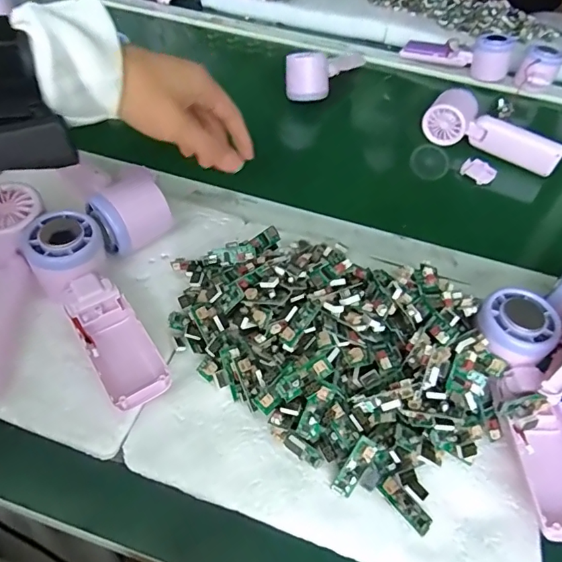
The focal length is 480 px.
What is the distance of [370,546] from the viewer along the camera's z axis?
29.5 cm

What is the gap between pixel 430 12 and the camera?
0.80 m

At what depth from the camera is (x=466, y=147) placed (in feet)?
2.00

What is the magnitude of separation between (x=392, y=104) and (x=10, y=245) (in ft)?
2.52

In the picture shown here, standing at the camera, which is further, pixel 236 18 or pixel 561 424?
pixel 236 18

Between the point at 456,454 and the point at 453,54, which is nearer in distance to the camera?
the point at 456,454

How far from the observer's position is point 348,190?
2.779 ft

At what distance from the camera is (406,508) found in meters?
0.30

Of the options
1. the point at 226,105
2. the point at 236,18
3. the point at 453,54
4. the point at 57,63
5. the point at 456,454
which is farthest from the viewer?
the point at 236,18

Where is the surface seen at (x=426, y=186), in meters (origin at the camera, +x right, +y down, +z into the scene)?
(0.257, -0.168, 0.842)

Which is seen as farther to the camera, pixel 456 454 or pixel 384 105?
pixel 384 105

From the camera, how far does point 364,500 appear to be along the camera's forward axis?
0.31m

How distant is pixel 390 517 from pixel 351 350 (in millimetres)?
107

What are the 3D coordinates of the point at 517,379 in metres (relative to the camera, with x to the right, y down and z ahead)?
(0.169, 0.070, 0.343)

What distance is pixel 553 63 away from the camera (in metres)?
0.68

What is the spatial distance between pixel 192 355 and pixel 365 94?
2.250 feet

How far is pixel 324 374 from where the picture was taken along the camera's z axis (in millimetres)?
324

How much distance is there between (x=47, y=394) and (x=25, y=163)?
0.524 ft

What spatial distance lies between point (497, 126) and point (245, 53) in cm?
53.3

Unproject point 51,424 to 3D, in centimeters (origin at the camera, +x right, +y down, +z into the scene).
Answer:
(-15.6, 9.7, 32.2)

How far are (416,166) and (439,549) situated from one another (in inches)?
18.88

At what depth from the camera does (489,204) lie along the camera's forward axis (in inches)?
33.28

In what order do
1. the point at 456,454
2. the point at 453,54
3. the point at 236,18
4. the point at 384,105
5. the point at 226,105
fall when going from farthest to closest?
the point at 384,105
the point at 236,18
the point at 453,54
the point at 226,105
the point at 456,454
